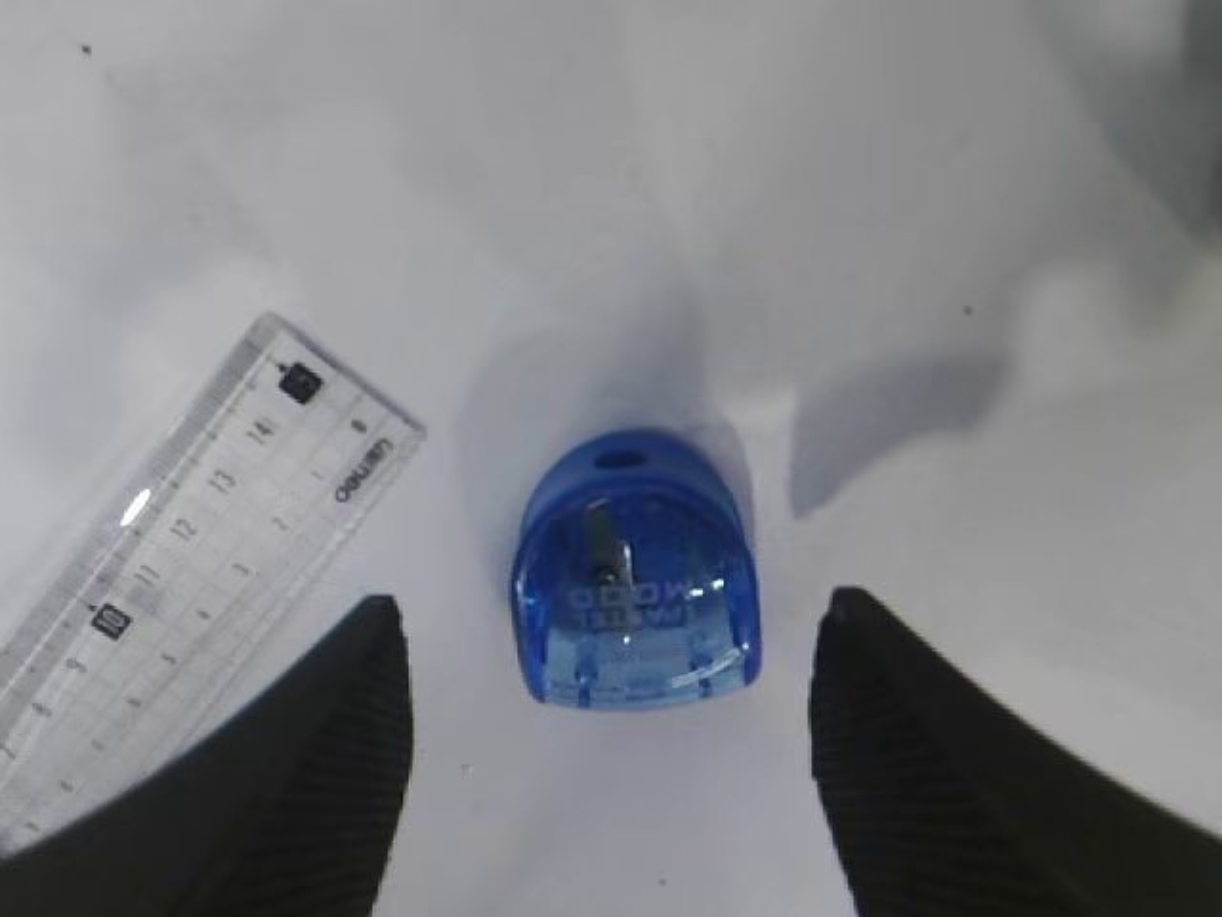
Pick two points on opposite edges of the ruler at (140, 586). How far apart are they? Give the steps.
Actual size ≈ 3.2 cm
Opposite edges: (84, 542), (241, 664)
Size in pixels = sqrt((241 - 84)^2 + (664 - 542)^2) = 199 px
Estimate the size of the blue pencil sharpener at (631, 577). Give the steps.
Actual size ≈ 4.1 cm
Opposite edges: (611, 435), (650, 705)
Size in pixels = sqrt((650 - 611)^2 + (705 - 435)^2) = 273 px
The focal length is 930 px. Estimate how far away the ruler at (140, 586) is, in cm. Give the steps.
Depth = focal length * actual size / size in pixels = 930 * 3.2 / 199 = 15.0 cm
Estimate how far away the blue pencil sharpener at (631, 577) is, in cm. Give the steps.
Depth = focal length * actual size / size in pixels = 930 * 4.1 / 273 = 14.0 cm
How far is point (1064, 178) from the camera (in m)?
0.132
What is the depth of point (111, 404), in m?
0.144
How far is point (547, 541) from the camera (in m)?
0.132
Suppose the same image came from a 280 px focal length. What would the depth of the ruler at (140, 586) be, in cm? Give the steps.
Depth = focal length * actual size / size in pixels = 280 * 3.2 / 199 = 4.5 cm
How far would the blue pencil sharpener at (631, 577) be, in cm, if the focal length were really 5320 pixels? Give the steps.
Depth = focal length * actual size / size in pixels = 5320 * 4.1 / 273 = 79.9 cm
